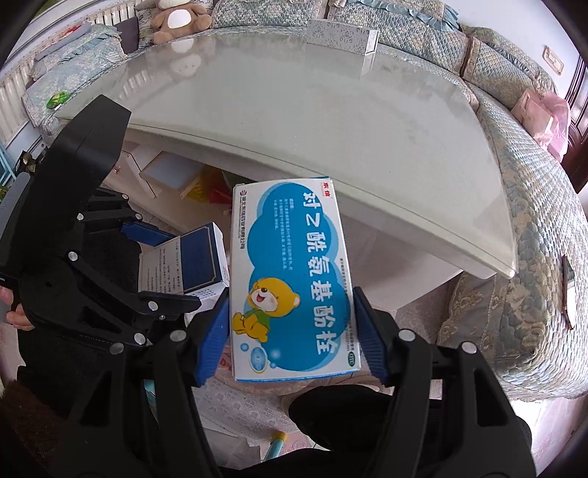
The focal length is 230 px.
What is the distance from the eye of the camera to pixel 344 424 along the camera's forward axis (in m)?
0.22

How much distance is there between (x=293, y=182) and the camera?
0.13 meters

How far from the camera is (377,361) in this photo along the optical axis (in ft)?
0.23

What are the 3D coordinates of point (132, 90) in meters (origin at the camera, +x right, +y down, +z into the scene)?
(-0.340, -0.304, 0.306)

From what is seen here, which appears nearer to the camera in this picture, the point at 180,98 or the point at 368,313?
the point at 368,313

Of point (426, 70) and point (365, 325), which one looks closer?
point (365, 325)

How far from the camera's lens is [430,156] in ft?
0.67

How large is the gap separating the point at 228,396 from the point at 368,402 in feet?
1.17

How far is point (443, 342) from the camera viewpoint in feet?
1.25

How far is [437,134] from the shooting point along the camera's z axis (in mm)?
235

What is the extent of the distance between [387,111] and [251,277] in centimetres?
27.4

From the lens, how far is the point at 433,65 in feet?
2.60

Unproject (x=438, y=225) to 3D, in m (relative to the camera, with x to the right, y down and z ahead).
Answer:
(0.118, -0.009, 0.159)

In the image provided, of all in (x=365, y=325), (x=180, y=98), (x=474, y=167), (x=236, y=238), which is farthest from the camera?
(x=180, y=98)

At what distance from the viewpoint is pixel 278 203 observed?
12.2 centimetres

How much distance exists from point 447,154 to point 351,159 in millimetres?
136

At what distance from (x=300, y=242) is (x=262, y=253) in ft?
0.06
